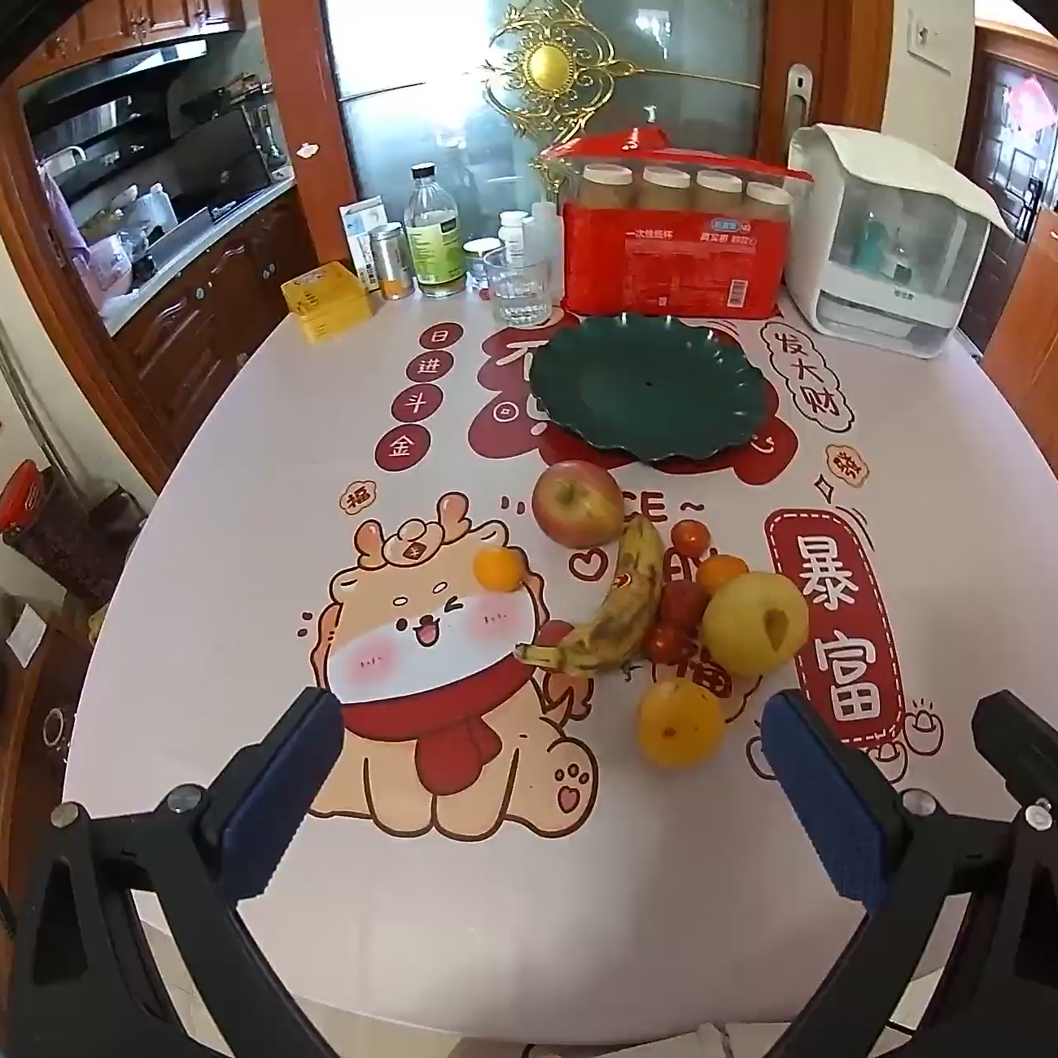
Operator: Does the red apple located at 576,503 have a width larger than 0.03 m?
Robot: yes
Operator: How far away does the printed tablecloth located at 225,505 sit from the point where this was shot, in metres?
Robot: 0.432 m
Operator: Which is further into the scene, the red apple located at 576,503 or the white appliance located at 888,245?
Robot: the white appliance
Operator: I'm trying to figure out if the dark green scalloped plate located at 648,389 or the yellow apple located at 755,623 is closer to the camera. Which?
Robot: the yellow apple
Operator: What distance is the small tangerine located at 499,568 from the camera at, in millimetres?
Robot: 348 mm
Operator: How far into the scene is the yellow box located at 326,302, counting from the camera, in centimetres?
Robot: 56.8 cm
